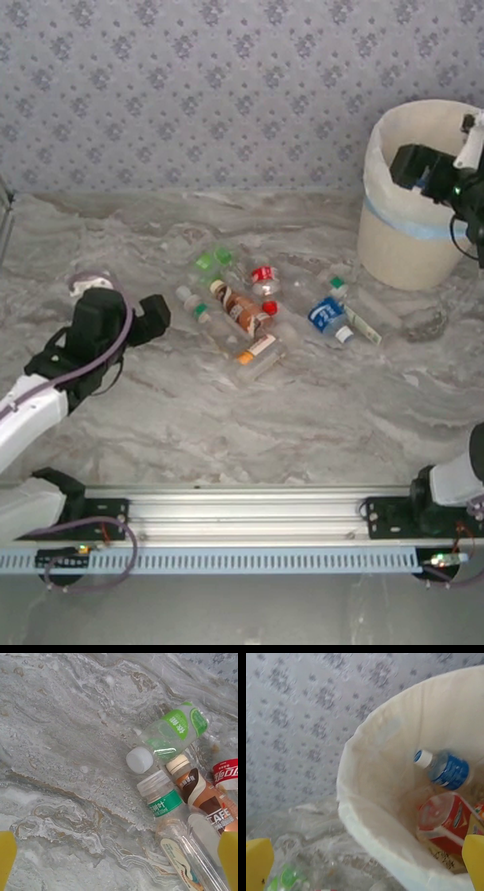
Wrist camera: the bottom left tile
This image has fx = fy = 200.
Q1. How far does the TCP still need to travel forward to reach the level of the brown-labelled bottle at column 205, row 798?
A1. 15.6cm

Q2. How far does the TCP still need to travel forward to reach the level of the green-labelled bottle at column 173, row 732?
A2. 19.4cm

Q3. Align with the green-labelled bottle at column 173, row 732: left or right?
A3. right

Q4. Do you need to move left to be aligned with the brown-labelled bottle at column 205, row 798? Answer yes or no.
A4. no

